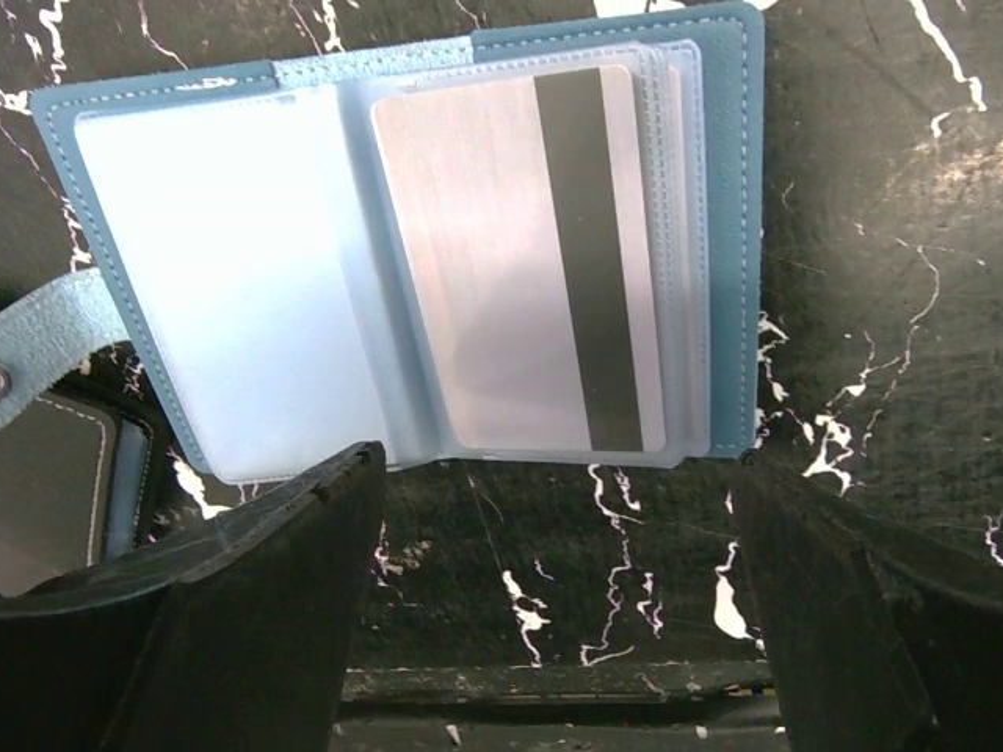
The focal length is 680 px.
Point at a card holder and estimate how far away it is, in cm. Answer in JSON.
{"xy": [423, 234], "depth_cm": 15.0}
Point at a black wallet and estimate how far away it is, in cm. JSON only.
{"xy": [32, 492], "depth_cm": 20.2}
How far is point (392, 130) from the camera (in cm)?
14.0
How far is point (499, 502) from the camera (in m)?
0.199
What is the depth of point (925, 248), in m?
0.146
